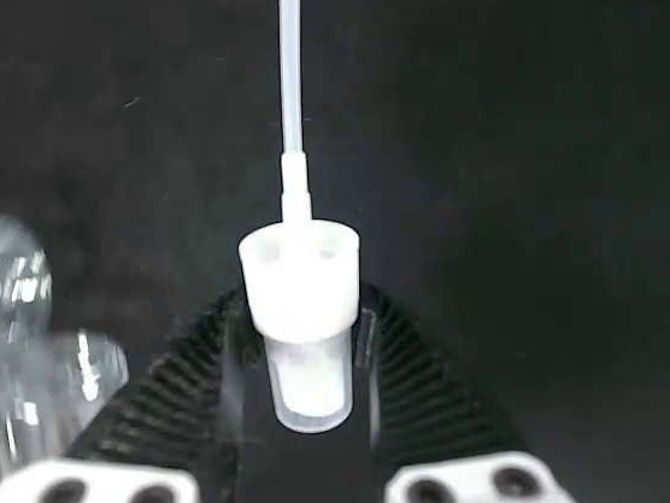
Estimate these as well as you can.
I'd like the distance from the camera to pixel (276, 221). (Unit: cm)
17.9 cm

At what distance from the camera does pixel (134, 211) appear? (Unit: cm)
17.6 cm

Estimate depth: pixel (42, 433). (Unit: cm)
20.2 cm

Is pixel (264, 461) more in the foreground than pixel (242, 21)? (Y/N)
N

